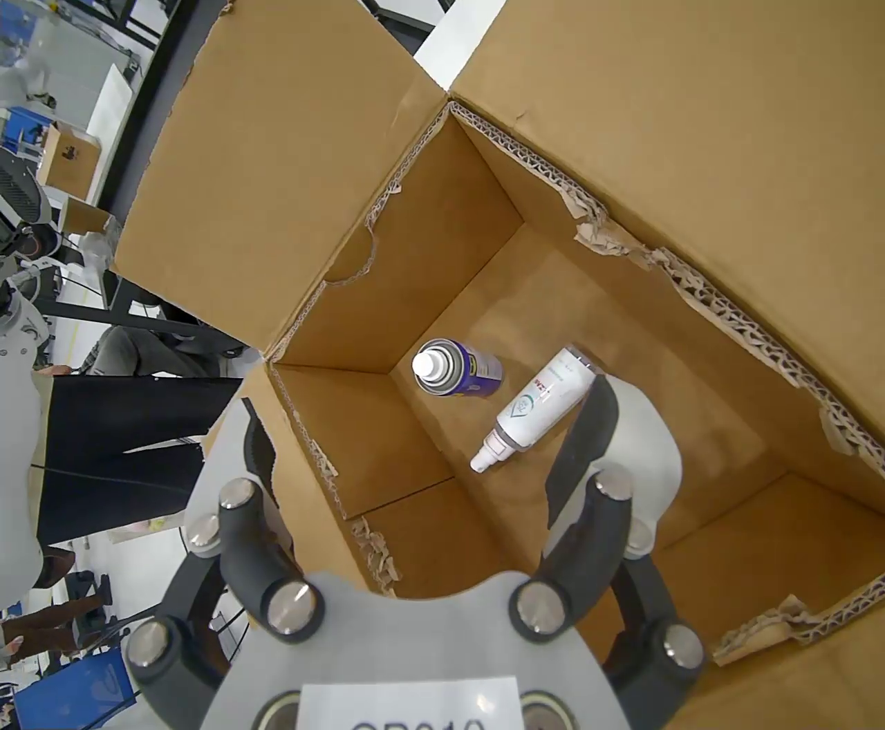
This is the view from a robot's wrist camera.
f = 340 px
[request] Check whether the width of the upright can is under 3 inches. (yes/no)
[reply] yes
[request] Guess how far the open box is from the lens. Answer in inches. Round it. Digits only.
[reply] 11
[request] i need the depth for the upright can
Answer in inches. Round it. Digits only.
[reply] 10
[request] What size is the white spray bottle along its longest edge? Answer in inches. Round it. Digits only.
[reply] 5
